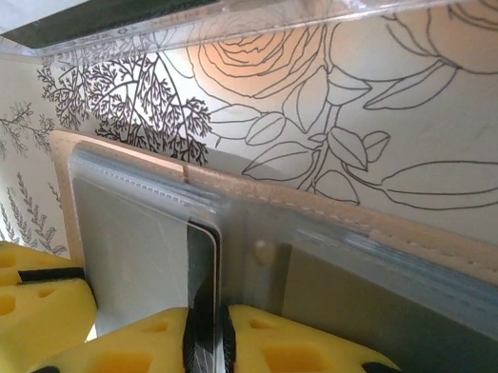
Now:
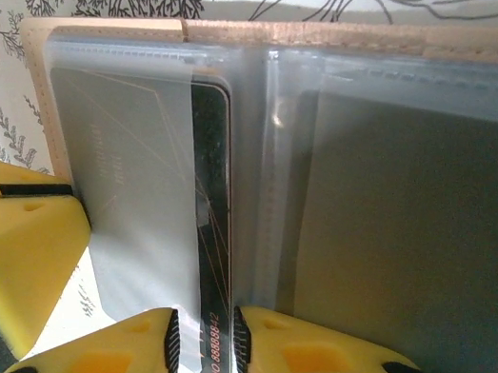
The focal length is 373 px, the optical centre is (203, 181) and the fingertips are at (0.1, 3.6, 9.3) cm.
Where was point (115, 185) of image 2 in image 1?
[122, 280]
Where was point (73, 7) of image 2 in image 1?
[97, 124]
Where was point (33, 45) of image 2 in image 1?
[60, 151]
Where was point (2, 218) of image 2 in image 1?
[19, 306]
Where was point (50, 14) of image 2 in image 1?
[77, 127]
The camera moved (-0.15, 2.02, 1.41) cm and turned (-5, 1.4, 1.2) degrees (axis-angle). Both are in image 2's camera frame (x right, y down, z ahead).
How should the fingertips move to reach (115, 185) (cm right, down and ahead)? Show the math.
Same point in image 1: (122, 280)
Lens distortion: small
Corrected for the turn = (122, 280) rotated by (5, -1.4, -1.2) degrees = (116, 248)
Shift in y = 248 - 185 = 63 px
Pixels from centre = 248 - 181 = 67 px
Depth = (focal length * move down - pixels from centre * move ahead) / shift = (373 * 2.02 - 67 * 1.41) / 63 = (753.46 - 94.47) / 63 = 658.99 / 63 = 10.5 cm
Right of the camera = (x - centre x) * depth / focal length = (115 - 203) * 10.5 / 373 = -2.5 cm
Down from the camera = (y - centre y) * depth / focal length = (185 - 181) * 10.5 / 373 = 0.1 cm
Offset = (right, down, depth) - fingertips = (-2.5, 0.1, 10.5) - (0.1, 3.6, 9.3) = (-2.6, -3.5, 1.2) cm
Between the fingers? no
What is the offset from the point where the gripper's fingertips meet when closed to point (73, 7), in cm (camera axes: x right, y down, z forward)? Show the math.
Same point in image 1: (97, 124)
Lens distortion: small
Corrected for the turn = (97, 124) rotated by (5, -1.4, -1.2) degrees = (84, 92)
Shift in y = 92 - 7 = 85 px
Pixels from centre = 92 - 181 = -89 px
Depth = (focal length * move down - pixels from centre * move ahead) / shift = (373 * 2.02 - (-89) * 1.41) / 85 = (753.46 - (-125.49)) / 85 = 878.95 / 85 = 10.3 cm
Right of the camera = (x - centre x) * depth / focal length = (73 - 203) * 10.3 / 373 = -3.6 cm
Down from the camera = (y - centre y) * depth / focal length = (7 - 181) * 10.3 / 373 = -4.8 cm
Offset = (right, down, depth) - fingertips = (-3.6, -4.8, 10.3) - (0.1, 3.6, 9.3) = (-3.7, -8.4, 1.0) cm
Between the fingers? no
